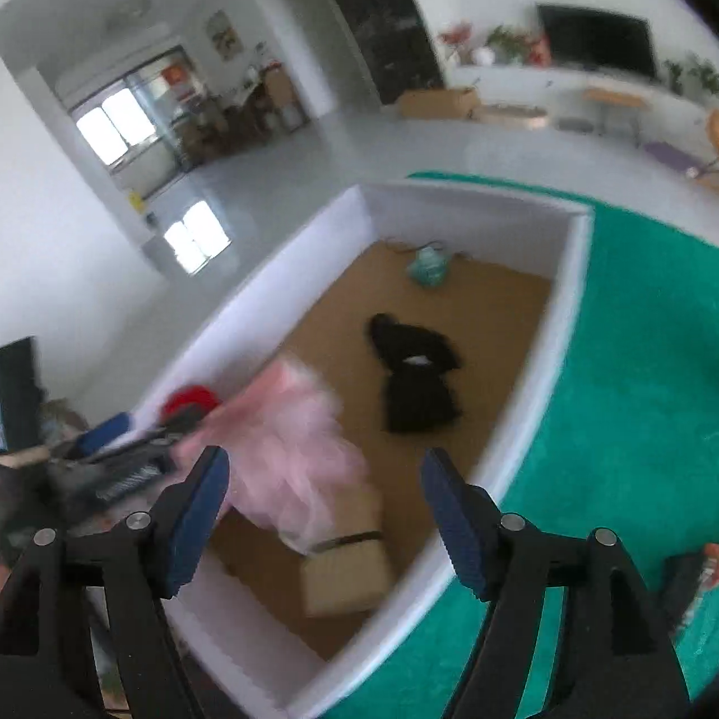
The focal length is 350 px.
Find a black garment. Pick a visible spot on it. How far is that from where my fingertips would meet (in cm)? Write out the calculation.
Where the fingertips would meet: at (325, 455), depth ≈ 12.9 cm
Black garment: at (417, 356), depth ≈ 33.8 cm
Forward = object depth - fingertip depth = 33.8 - 12.9 = 20.9 cm
Right of the fingertips ≈ 9.4 cm
Down from the fingertips ≈ -4.1 cm
Straight-line distance = √(forward² + right² + down²) = √(20.9² + 9.4² + (-4.1)²) = 23.3 cm
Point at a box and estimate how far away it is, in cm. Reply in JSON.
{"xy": [455, 102], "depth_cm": 212.6}
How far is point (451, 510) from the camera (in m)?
0.088
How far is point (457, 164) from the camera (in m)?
1.816
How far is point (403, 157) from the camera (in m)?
2.108
